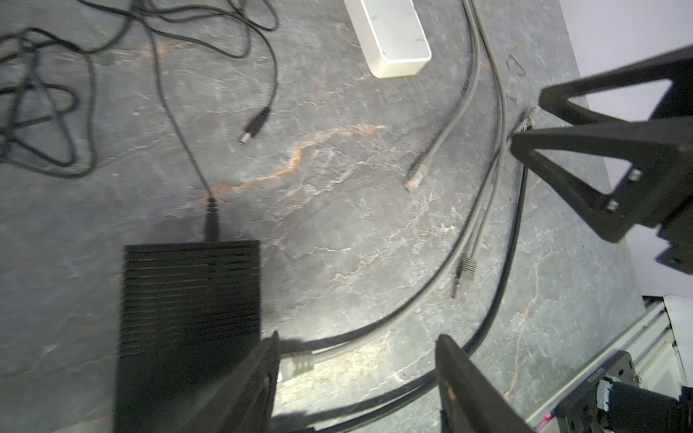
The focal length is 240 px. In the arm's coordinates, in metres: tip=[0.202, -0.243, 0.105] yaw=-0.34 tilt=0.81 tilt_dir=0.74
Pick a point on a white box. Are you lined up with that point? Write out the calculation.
White box: pixel (395, 48)
Where the gripper would land if lowered vertically: (290, 316)
Gap right in the image ≈ 0.085 m
Gap up in the image ≈ 0.227 m
Image right, in the arm's axes = (cos(yaw), sin(yaw)) = (cos(-0.34), sin(-0.34)) = (0.943, -0.333)
Image up, in the arm's axes = (-sin(yaw), cos(yaw)) = (0.333, 0.943)
Move = gap right · image right + gap up · image up = 0.085 · (0.943, -0.333) + 0.227 · (0.333, 0.943) = (0.156, 0.186) m
Goal = tip + move = (0.202, -0.243) + (0.156, 0.186) = (0.358, -0.057) m
Length of the move = √(0.156² + 0.186²) = 0.243 m
Lined up (within 0.02 m)? 0.243 ≥ 0.02, so no
